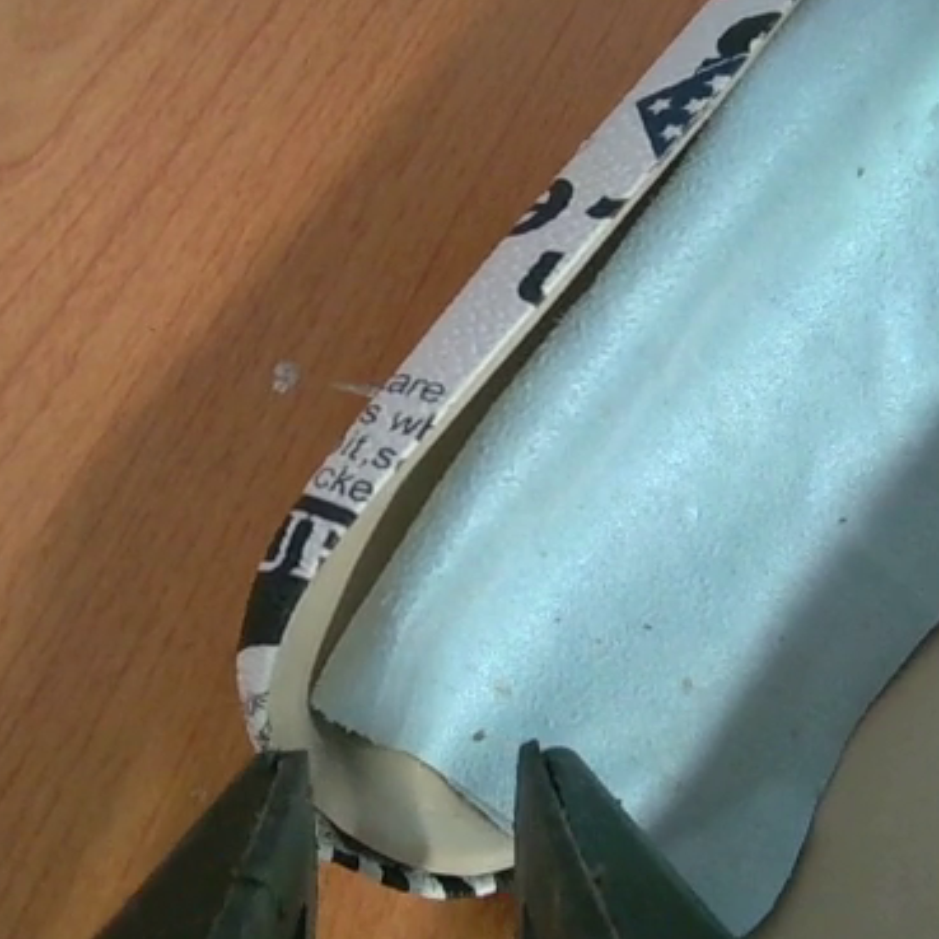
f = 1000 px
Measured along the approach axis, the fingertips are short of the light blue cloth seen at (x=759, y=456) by 1.5 inches.
